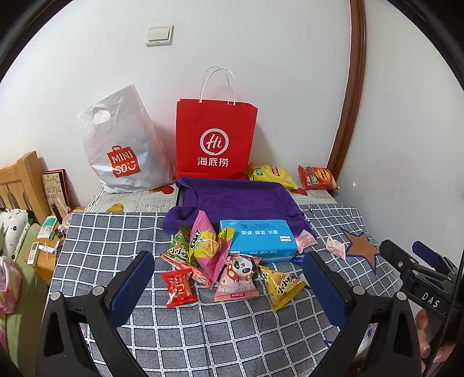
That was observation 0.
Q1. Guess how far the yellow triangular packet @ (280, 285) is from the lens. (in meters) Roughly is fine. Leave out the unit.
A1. 0.28

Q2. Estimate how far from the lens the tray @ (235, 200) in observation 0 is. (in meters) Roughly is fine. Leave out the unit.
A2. 0.53

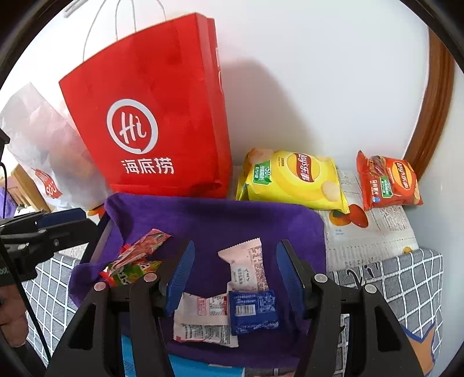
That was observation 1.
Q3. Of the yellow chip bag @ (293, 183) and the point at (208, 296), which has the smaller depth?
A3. point at (208, 296)

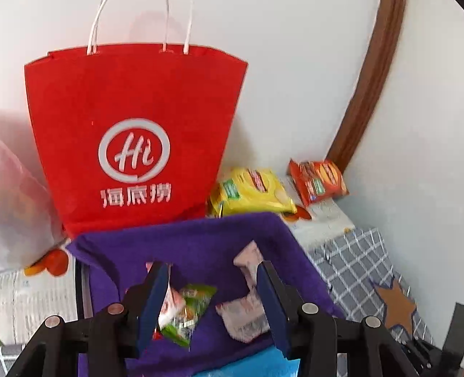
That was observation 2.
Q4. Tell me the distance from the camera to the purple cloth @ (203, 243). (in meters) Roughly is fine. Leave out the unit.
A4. 0.34

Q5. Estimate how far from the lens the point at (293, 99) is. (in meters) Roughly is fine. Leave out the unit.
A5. 0.46

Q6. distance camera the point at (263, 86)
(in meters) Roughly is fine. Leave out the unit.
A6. 0.41

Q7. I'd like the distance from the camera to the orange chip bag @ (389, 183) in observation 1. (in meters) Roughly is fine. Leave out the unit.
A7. 0.25

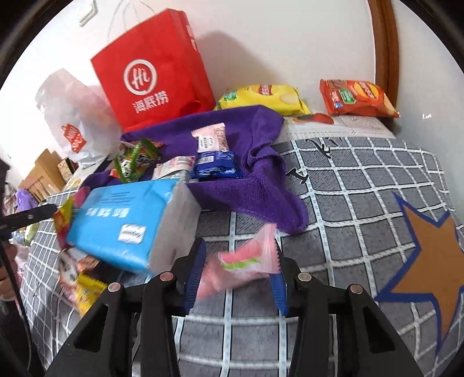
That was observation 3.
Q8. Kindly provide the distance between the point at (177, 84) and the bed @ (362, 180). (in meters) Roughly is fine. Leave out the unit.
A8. 0.35

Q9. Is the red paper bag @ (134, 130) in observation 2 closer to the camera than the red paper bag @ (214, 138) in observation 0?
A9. yes

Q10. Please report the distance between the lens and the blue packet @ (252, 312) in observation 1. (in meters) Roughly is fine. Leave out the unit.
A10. 0.16

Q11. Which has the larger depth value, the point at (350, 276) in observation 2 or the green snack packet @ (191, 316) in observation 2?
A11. point at (350, 276) in observation 2

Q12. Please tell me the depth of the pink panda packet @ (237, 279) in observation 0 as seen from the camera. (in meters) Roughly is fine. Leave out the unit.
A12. 0.29

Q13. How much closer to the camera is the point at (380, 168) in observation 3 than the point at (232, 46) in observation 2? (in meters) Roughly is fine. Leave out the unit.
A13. 0.15

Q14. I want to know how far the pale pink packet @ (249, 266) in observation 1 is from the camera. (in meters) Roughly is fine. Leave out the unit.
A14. 0.20

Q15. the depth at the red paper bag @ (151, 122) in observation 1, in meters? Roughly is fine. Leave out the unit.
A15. 0.18

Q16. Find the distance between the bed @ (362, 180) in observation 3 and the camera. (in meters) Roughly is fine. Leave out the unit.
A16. 0.17

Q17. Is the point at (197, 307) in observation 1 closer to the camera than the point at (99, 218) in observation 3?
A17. no

